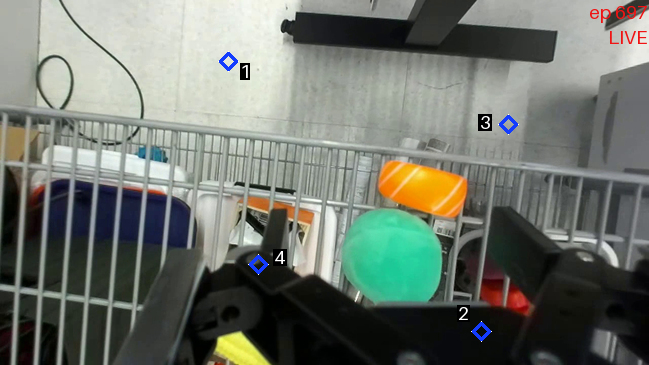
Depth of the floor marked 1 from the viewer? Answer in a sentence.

I'd estimate 101.3 centimeters.

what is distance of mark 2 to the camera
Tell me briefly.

Maybe 8.7 centimeters.

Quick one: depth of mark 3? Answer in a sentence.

It's about 96.9 centimeters away.

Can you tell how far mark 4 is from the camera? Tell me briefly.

Around 11.0 centimeters.

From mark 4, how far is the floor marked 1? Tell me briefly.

About 100.1 centimeters.

